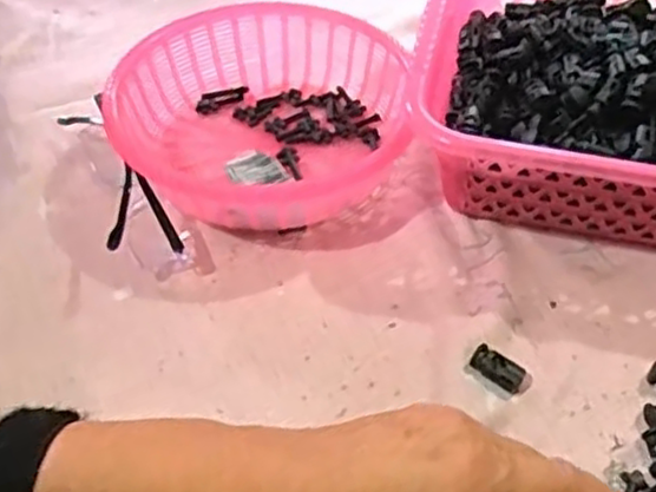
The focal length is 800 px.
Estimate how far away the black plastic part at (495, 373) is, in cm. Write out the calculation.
Opposite edges: (471, 354), (526, 388)
Actual size ≈ 3.0 cm
Size in pixels = √((526 − 471)² + (388 − 354)²) = 65 px
Distance from the camera = focal length × actual size ÷ size in pixels = 800 × 3.0 ÷ 65 = 36.9 cm
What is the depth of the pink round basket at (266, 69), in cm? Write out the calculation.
Opposite edges: (100, 115), (409, 115)
Actual size ≈ 17.8 cm
Size in pixels = 409 − 100 = 309 px
Distance from the camera = focal length × actual size ÷ size in pixels = 800 × 17.8 ÷ 309 = 46.1 cm
